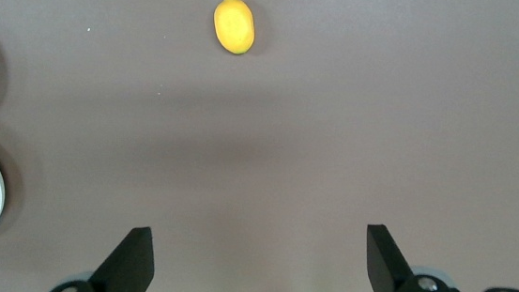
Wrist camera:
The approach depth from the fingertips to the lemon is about 40.7 cm.
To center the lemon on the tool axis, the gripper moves 6.0 cm left and 12.7 cm up.
